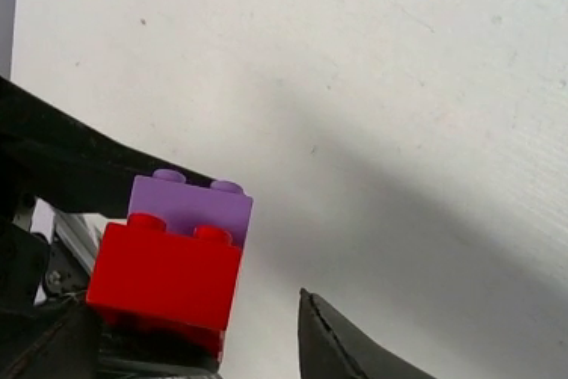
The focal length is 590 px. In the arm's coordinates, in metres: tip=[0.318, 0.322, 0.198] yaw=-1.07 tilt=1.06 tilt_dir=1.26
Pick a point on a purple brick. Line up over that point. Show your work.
Purple brick: at (188, 207)
Going straight down, the gripper lands at: (525, 228)
Offset right in the image: about -0.009 m
Offset up in the image: about 0.023 m
Image right, in the arm's axes = (cos(yaw), sin(yaw)) = (cos(-1.07), sin(-1.07)) = (0.480, -0.877)
Image up, in the arm's axes = (-sin(yaw), cos(yaw)) = (0.877, 0.480)
Move = offset right * image right + offset up * image up = -0.009 * (0.480, -0.877) + 0.023 * (0.877, 0.480) = (0.016, 0.019) m
Target = tip + move = (0.318, 0.322) + (0.016, 0.019) = (0.334, 0.341) m
Distance to move = sqrt(0.016^2 + 0.019^2) = 0.025 m
Lined up before the move (within 0.02 m)? 0.025 >= 0.02, so no
